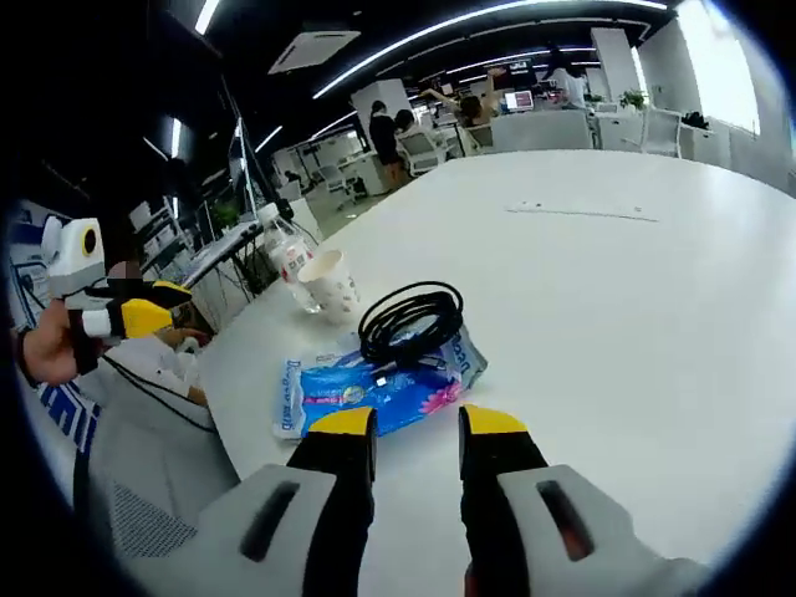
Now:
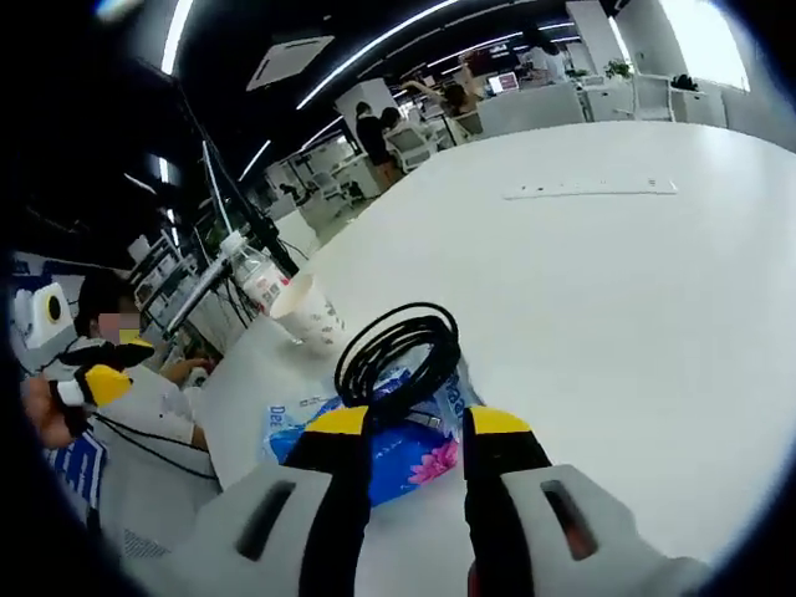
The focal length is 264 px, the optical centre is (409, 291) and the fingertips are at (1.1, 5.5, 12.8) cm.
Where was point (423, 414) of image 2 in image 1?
[432, 359]
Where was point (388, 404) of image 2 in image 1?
[405, 351]
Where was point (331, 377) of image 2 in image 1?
[350, 334]
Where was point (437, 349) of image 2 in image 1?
[443, 318]
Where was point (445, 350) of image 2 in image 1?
[450, 318]
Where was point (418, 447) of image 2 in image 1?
[425, 388]
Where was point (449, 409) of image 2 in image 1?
[453, 358]
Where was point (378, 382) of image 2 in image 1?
[392, 341]
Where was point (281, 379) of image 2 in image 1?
[296, 340]
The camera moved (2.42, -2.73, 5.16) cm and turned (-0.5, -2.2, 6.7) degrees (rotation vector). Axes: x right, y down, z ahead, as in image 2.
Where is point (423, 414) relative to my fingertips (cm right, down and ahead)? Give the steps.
In image 1: (432, 359)
Lens distortion: too large to triangulate
Depth by eye ≈ 14.6 cm
Right of the camera ≈ 0.8 cm
Down from the camera ≈ 7.4 cm
From the fingertips = (right, down, depth) - fingertips = (0.8, 7.4, 14.6) - (1.1, 5.5, 12.8) = (-0.3, 1.9, 1.8) cm
Between the fingers? no
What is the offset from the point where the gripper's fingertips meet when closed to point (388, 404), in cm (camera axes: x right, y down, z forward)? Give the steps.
In image 1: (405, 351)
Lens distortion: too large to triangulate
Depth by eye ≈ 15.4 cm
Right of the camera ≈ -1.3 cm
Down from the camera ≈ 7.1 cm
From the fingertips = (right, down, depth) - fingertips = (-1.3, 7.1, 15.4) - (1.1, 5.5, 12.8) = (-2.4, 1.6, 2.6) cm
Between the fingers? no
